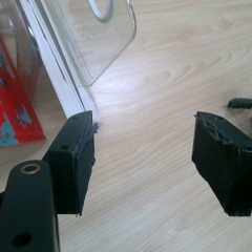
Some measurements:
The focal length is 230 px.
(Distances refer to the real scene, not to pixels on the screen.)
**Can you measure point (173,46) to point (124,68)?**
11.3 centimeters

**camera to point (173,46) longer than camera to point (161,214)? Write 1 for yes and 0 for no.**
1

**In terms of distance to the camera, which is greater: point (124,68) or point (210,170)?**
point (124,68)

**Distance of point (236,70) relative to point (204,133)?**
42.5 centimeters

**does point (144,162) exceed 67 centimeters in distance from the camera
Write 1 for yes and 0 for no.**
0

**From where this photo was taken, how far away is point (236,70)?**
45.8 centimeters

